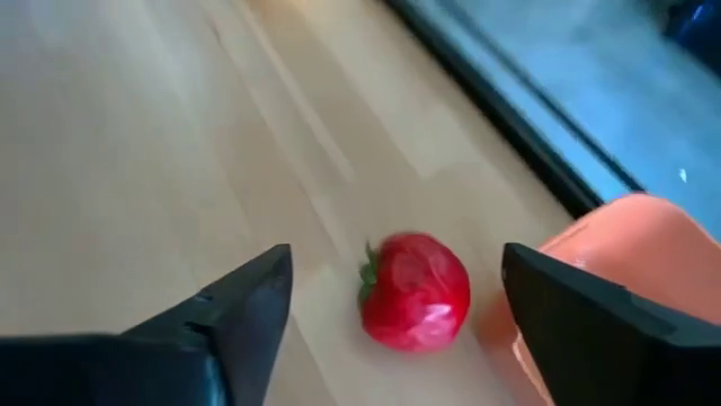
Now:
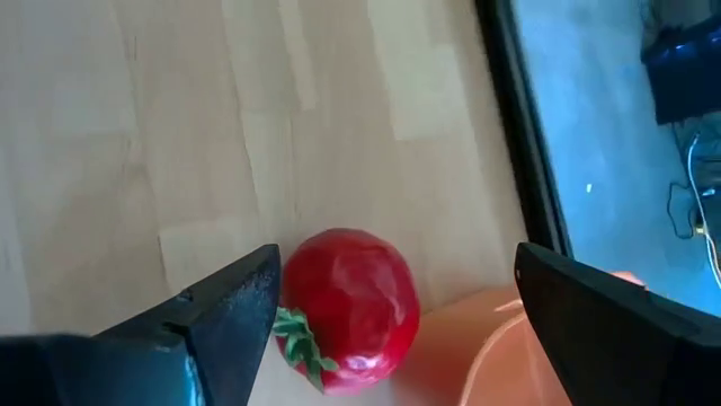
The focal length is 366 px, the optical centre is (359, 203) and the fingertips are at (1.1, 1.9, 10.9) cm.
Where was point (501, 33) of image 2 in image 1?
[479, 90]
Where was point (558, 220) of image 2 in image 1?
[586, 190]
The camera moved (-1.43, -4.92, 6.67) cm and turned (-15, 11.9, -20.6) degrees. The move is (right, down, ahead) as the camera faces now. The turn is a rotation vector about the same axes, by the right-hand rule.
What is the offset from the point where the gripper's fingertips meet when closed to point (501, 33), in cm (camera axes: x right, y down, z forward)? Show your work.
In image 1: (479, 90)
Lens distortion: small
With the camera's turn undone = (479, 90) rotated by (15, -11.9, 20.6) degrees = (459, 27)
Shift in x = 459 - 501 = -42 px
Pixels from centre = 459 - 359 = 100 px
Depth = (focal length · move right - pixels from centre · move ahead) / shift = (366 · (-1.43) - 100 · 6.67) / (-42) = (-523.38 - 667) / (-42) = -1190.38 / (-42) = 28.3 cm
Right of the camera ≈ 11.1 cm
Down from the camera ≈ -13.3 cm
From the fingertips = (right, down, depth) - fingertips = (11.1, -13.3, 28.3) - (1.1, 1.9, 10.9) = (10.0, -15.2, 17.4) cm
Between the fingers? no
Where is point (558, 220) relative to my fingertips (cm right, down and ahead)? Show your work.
In image 1: (586, 190)
Lens distortion: small
With the camera's turn undone = (586, 190) rotated by (15, -11.9, 20.6) degrees = (503, 162)
Shift in y = 162 - 220 = -58 px
Pixels from centre = 162 - 203 = -41 px
Depth = (focal length · move down - pixels from centre · move ahead) / shift = (366 · (-4.92) - (-41) · 6.67) / (-58) = (-1800.72 - (-273.47)) / (-58) = -1527.25 / (-58) = 26.3 cm
Right of the camera ≈ 14.4 cm
Down from the camera ≈ 1.3 cm
From the fingertips = (right, down, depth) - fingertips = (14.4, 1.3, 26.3) - (1.1, 1.9, 10.9) = (13.3, -0.6, 15.4) cm
Between the fingers? no
